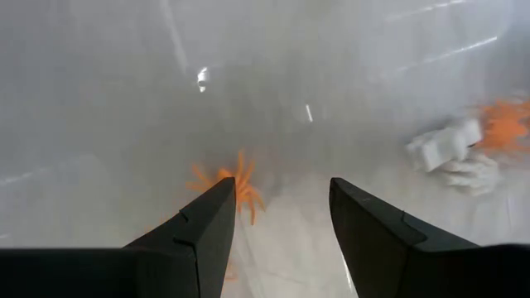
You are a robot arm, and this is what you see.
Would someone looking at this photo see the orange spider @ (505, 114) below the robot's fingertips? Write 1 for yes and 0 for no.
0
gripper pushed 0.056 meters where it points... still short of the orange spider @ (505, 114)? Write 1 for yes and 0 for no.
0
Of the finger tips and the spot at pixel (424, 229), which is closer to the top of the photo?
the finger tips
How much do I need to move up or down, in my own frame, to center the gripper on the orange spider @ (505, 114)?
up by 0.027 meters
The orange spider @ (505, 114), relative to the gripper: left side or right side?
right
